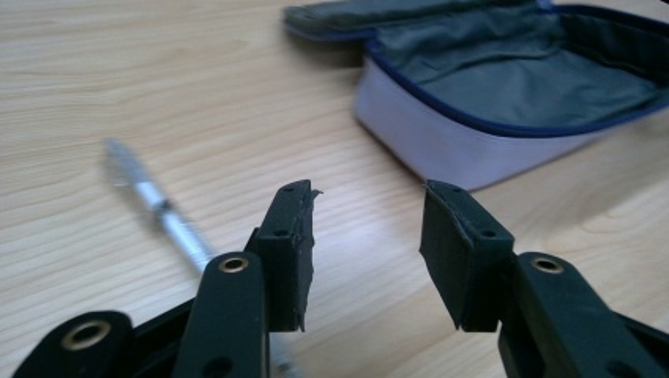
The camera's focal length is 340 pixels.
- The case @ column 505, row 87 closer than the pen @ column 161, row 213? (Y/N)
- N.
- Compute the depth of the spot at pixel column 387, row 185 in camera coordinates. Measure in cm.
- 18.2 centimeters.
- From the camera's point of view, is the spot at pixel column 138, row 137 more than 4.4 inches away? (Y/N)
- Y.
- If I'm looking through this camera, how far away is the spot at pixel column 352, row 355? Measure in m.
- 0.128 meters.
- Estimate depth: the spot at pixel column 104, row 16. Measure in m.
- 0.252 meters.
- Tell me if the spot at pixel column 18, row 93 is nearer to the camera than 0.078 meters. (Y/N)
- N.
